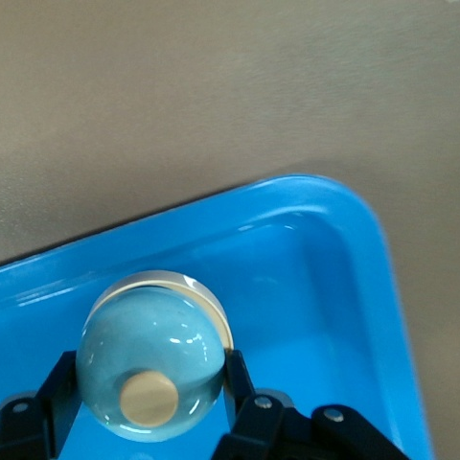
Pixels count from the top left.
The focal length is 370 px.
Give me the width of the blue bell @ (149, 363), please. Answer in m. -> 0.054 metres, roughly.
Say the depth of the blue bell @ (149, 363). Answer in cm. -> 12.6 centimetres.
